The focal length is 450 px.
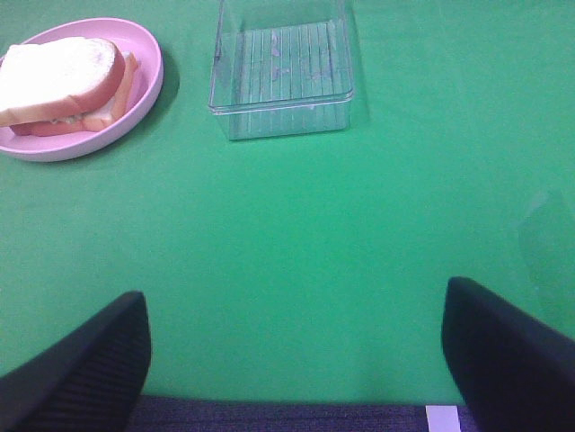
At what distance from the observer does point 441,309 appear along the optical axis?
0.323 metres

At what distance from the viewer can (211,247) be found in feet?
1.230

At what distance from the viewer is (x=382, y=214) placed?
1.219ft

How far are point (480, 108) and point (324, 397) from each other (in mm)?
291

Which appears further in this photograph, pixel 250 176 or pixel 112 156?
pixel 112 156

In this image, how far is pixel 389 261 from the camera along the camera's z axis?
0.348 meters

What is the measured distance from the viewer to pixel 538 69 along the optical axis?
43.9 cm

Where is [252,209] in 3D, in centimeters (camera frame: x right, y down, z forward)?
(-3.1, 0.8, 39.1)

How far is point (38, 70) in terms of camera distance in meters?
0.451

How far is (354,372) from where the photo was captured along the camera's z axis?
0.307 meters

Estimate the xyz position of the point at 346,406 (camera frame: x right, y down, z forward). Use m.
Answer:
(0.039, 0.136, 0.299)

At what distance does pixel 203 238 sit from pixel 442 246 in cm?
19.4

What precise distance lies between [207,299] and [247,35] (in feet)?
1.046

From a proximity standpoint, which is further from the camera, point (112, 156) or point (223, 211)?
point (112, 156)

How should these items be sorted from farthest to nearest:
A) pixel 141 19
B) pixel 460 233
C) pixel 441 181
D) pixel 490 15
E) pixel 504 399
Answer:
pixel 141 19 → pixel 490 15 → pixel 441 181 → pixel 460 233 → pixel 504 399

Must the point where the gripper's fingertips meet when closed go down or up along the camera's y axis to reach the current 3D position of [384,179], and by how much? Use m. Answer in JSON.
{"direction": "up", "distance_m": 0.049}

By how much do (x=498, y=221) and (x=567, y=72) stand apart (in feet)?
0.617

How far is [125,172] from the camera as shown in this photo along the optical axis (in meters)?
0.432

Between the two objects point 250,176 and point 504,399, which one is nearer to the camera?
point 504,399

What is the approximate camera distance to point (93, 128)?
0.455 metres

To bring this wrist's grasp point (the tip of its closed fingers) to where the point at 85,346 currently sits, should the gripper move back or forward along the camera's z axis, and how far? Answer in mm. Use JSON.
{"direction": "back", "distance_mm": 32}

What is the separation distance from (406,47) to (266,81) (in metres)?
0.153

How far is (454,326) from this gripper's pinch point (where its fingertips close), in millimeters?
42

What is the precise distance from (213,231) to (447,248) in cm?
19.0

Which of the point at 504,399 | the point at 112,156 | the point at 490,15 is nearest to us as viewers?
the point at 504,399

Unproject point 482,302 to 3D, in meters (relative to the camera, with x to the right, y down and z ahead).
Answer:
(0.044, 0.023, 0.101)

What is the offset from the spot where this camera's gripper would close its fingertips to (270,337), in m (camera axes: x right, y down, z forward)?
(-0.012, 0.068, 0.207)
